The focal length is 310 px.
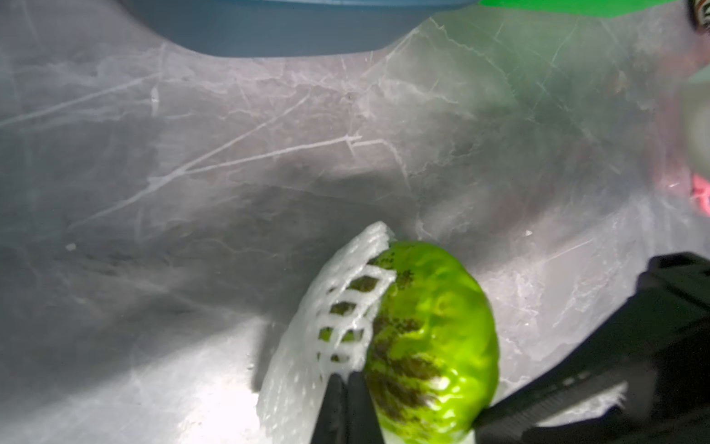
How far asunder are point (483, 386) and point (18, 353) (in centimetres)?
16.1

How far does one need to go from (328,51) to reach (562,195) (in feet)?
0.681

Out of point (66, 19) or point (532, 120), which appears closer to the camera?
point (66, 19)

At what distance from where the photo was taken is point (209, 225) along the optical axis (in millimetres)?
133

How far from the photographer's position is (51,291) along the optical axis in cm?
11.1

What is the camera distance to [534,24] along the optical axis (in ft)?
0.737

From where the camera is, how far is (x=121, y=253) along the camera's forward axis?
0.120 meters

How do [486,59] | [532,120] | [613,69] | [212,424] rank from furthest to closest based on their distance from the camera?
[613,69], [532,120], [486,59], [212,424]

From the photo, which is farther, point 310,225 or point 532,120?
point 532,120

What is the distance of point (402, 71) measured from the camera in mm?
175

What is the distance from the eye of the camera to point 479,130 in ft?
0.661

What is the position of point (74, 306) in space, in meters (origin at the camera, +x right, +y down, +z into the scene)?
(-0.105, 0.030, 0.114)

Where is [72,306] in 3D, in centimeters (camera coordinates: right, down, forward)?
(-10.6, 3.0, 11.4)

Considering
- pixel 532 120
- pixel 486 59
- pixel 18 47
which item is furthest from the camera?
pixel 532 120

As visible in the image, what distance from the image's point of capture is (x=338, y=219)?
0.159m

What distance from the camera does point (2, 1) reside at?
0.104 m

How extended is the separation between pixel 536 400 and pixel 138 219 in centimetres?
15.6

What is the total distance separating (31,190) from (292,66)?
4.40 inches

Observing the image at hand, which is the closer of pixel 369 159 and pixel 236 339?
pixel 236 339

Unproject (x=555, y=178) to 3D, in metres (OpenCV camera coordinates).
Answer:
(0.155, -0.032, 0.237)

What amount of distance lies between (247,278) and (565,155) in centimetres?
25.0

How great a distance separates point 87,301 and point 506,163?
0.238 m

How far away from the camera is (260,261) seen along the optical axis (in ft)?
0.469
